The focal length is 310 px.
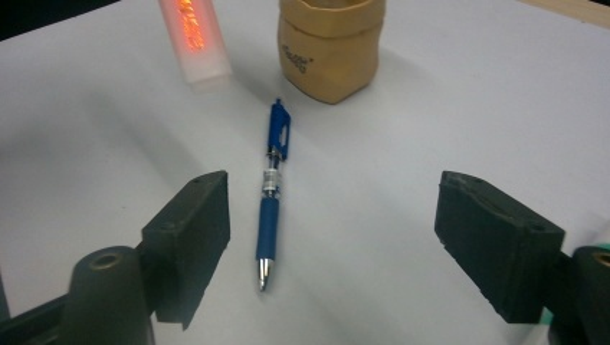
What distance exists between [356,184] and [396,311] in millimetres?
79

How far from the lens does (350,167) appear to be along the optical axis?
212mm

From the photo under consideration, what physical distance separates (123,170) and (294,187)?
0.409ft

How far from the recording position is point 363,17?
0.20 metres

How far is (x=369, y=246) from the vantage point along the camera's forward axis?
0.585 ft

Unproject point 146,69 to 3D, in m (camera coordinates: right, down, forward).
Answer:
(-0.149, -0.097, 0.293)

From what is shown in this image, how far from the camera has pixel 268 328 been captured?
15.6 cm

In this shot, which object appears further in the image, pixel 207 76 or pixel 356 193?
pixel 356 193

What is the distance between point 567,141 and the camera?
0.701 feet

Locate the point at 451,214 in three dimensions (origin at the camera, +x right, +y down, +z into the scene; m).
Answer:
(0.043, 0.013, 0.092)

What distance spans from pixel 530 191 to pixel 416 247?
84 mm

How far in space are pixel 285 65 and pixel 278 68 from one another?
0.118ft

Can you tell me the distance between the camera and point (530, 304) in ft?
0.23

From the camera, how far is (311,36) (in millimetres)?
207

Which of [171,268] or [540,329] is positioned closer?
[171,268]

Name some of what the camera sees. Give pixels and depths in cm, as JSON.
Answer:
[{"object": "tan pouch", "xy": [331, 45], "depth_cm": 20.8}]

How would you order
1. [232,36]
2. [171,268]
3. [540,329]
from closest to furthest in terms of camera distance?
[171,268] < [540,329] < [232,36]

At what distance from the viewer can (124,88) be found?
0.28m
